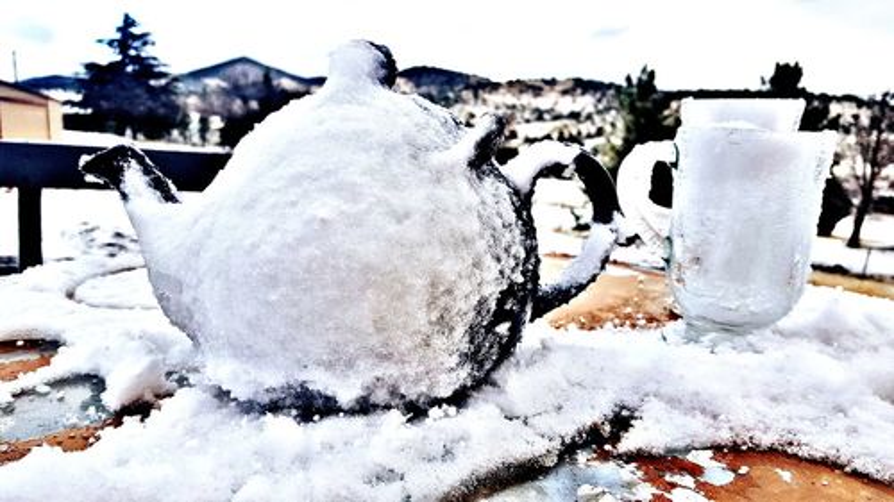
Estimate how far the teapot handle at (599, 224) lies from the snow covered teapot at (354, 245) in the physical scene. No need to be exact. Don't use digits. One hundred fifty-seven millimetres
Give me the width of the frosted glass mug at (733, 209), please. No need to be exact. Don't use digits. One hundred twenty-three millimetres
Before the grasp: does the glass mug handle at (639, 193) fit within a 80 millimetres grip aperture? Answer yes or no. Yes
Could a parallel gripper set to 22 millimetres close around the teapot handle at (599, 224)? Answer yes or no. No
